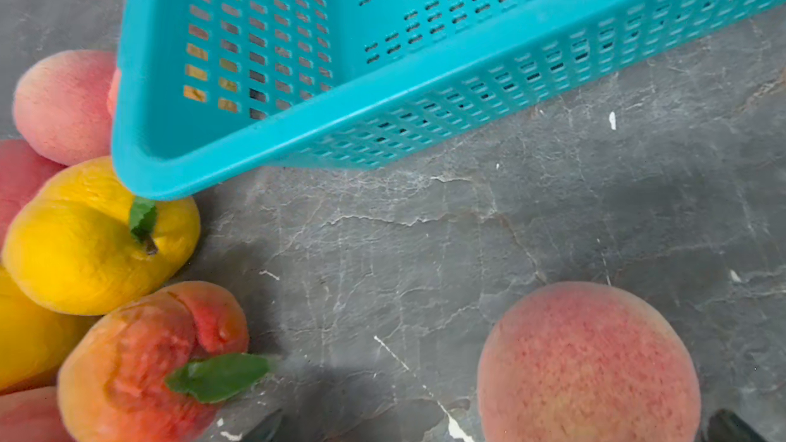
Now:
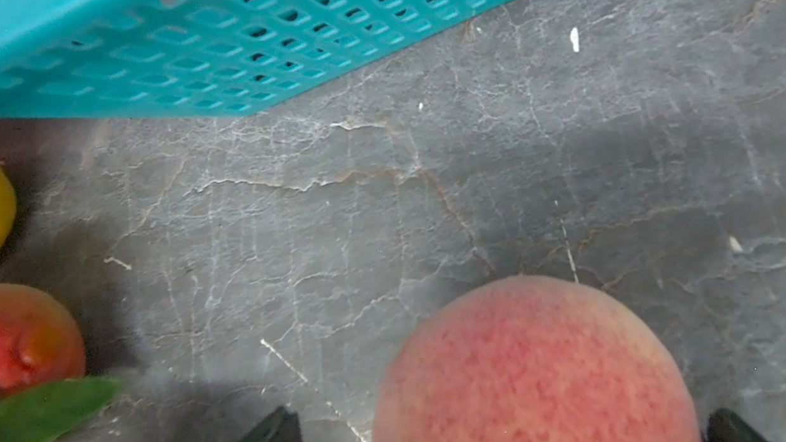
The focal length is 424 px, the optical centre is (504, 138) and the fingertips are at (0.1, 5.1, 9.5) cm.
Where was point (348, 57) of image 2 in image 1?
[449, 130]
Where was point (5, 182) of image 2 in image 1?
[196, 212]
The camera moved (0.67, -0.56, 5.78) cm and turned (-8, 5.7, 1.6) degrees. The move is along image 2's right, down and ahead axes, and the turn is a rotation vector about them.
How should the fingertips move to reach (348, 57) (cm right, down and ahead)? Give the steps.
Same point in image 1: (449, 130)
Lens distortion: small
With the camera's turn undone = (449, 130) rotated by (8, -5.7, -1.6) degrees = (403, 72)
Shift in x = 403 - 348 = 55 px
Pixels from centre = 403 - 504 = -101 px
Depth = (focal length · move right - pixels from centre · move ahead) / shift = (424 · 0.67 - (-101) · 5.78) / 55 = (284.08 - (-583.78)) / 55 = 867.86 / 55 = 15.8 cm
Right of the camera ≈ -5.8 cm
Down from the camera ≈ -2.8 cm
From the fingertips = (right, down, depth) - fingertips = (-5.8, -2.8, 15.8) - (0.1, 5.1, 9.5) = (-5.9, -7.9, 6.3) cm
If I closed now, would that point be between the fingertips? no
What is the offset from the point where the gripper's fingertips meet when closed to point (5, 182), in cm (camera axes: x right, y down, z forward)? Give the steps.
Same point in image 1: (196, 212)
Lens distortion: small
With the camera's turn undone = (196, 212) rotated by (8, -5.7, -1.6) degrees = (134, 165)
Shift in x = 134 - 5 = 129 px
Pixels from centre = 134 - 504 = -370 px
Depth = (focal length · move right - pixels from centre · move ahead) / shift = (424 · 0.67 - (-370) · 5.78) / 129 = (284.08 - (-2138.6)) / 129 = 2422.68 / 129 = 18.8 cm
Right of the camera ≈ -22.2 cm
Down from the camera ≈ 1.8 cm
From the fingertips = (right, down, depth) - fingertips = (-22.2, 1.8, 18.8) - (0.1, 5.1, 9.5) = (-22.3, -3.3, 9.3) cm
If I closed now, would that point be between the fingertips? no
